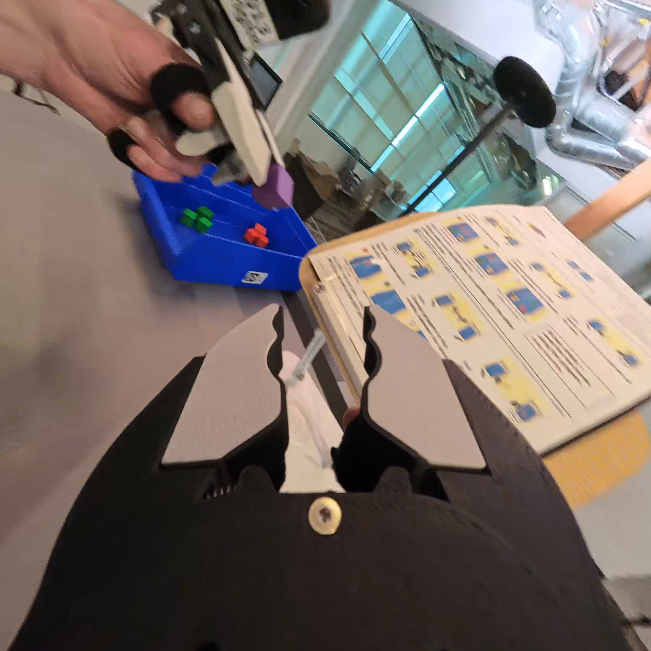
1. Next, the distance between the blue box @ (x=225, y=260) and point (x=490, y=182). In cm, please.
About 578.9 cm.
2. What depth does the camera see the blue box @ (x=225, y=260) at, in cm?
About 41.0 cm.
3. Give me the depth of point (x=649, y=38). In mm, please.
About 2066 mm.
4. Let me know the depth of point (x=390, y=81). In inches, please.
About 187.4 in.
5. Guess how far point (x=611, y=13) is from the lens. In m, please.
About 1.947 m.
